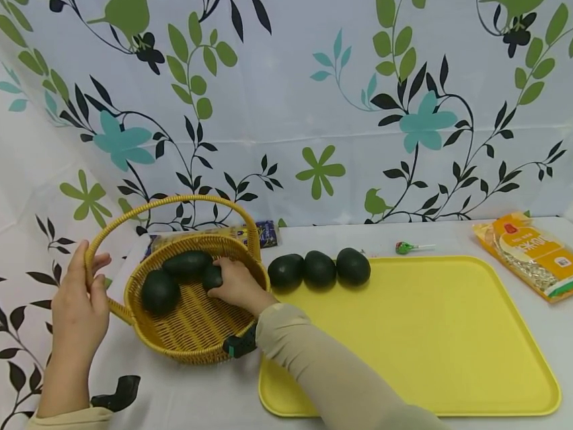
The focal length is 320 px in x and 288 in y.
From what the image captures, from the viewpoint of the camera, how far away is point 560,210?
0.71 metres

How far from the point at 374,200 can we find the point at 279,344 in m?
0.43

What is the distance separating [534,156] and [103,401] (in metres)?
0.84

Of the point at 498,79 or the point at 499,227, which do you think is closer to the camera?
the point at 498,79

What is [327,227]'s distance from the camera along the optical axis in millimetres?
776

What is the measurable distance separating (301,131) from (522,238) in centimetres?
50.6

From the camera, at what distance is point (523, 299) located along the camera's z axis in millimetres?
553

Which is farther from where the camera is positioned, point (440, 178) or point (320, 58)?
point (440, 178)

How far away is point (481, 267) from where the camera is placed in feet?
2.00

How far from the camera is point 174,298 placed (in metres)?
0.61

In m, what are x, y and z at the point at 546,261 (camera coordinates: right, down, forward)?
(0.486, 0.098, 0.572)

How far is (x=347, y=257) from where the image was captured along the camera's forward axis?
608 mm

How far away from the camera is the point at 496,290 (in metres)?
0.56

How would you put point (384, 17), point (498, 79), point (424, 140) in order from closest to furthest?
point (384, 17) < point (498, 79) < point (424, 140)

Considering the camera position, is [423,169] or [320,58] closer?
[320,58]

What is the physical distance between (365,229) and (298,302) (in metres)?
0.27

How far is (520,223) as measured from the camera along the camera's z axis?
0.66 meters

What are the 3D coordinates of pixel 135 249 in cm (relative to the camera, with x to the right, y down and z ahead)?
(-34.6, 8.9, 77.3)

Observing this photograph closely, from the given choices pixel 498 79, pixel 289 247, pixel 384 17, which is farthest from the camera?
pixel 289 247

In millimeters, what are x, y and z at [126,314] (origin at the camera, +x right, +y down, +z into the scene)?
(-247, 171, 523)

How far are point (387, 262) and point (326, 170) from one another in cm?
24.3

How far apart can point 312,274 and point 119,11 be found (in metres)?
0.55

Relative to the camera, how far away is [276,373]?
1.646ft
